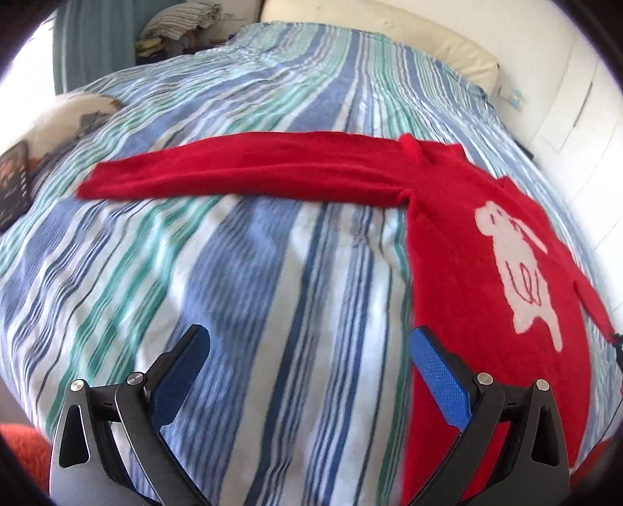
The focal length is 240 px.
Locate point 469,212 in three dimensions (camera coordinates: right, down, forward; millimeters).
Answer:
(193, -67, 252)

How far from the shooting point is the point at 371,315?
6.53 inches

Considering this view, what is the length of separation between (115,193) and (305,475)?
285mm

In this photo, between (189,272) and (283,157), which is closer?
(189,272)

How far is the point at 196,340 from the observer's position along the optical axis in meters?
0.092

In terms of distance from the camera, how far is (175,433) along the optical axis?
0.098 meters

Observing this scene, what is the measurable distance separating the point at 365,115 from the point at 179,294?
451 millimetres

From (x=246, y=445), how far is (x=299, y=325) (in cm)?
8.3

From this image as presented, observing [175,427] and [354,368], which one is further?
[354,368]

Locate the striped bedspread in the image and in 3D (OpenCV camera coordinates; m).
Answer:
[272, 272], at (-0.028, 0.004, 0.170)

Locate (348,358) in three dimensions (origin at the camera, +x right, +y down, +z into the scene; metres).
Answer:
(0.023, 0.059, 0.147)

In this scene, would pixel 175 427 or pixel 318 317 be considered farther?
pixel 318 317

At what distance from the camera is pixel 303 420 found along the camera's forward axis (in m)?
0.121

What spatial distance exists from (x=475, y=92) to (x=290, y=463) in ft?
5.500

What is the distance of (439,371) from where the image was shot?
7.6 cm

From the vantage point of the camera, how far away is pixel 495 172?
0.394m

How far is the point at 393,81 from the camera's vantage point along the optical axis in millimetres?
685

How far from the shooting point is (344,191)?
22.4 cm
